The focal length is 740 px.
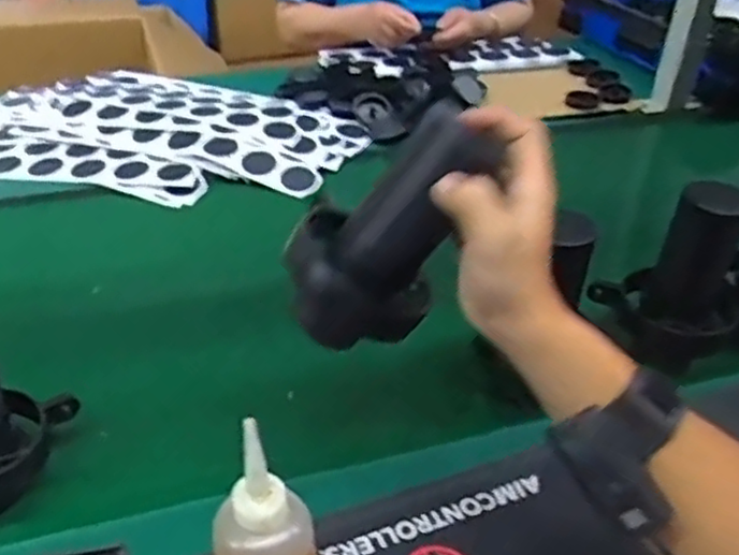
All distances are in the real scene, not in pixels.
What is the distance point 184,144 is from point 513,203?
0.675m

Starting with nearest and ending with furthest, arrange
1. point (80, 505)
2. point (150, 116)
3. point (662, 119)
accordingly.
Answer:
point (80, 505) < point (150, 116) < point (662, 119)

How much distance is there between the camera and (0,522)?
1.787 feet

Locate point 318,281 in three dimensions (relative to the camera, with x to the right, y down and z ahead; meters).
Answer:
(-0.031, 0.003, 0.442)

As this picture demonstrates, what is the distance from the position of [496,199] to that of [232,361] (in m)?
0.332

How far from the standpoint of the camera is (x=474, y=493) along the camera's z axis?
1.844 feet

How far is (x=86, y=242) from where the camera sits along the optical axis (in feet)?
3.007

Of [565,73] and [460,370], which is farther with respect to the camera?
[565,73]

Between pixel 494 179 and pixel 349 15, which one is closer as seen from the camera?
pixel 494 179

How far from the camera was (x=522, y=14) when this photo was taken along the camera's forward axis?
141.5 cm

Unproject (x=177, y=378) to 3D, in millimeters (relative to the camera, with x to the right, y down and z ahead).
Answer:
(-167, 88, 640)

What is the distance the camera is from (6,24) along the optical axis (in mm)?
1518

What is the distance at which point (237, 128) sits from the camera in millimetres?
999

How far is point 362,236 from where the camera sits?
0.439 metres

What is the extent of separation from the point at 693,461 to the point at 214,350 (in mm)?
398

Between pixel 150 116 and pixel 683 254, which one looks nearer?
pixel 683 254

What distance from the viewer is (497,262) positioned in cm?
40.3

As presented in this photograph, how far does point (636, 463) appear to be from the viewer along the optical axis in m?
0.396

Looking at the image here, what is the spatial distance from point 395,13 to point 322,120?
0.805 feet

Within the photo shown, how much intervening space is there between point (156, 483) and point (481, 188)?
1.195 feet

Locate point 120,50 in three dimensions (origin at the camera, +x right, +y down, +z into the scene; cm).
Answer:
(-50.7, -46.2, 149.3)

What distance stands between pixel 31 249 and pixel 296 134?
379 millimetres

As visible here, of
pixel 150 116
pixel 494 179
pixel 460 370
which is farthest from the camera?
pixel 150 116
